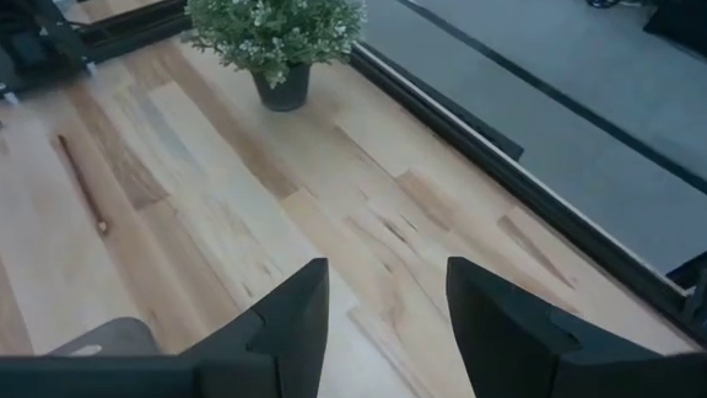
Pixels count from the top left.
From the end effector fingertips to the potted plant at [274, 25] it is 35.3 cm.
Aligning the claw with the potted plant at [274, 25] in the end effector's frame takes 8.6 cm to the left and 8.1 cm up.
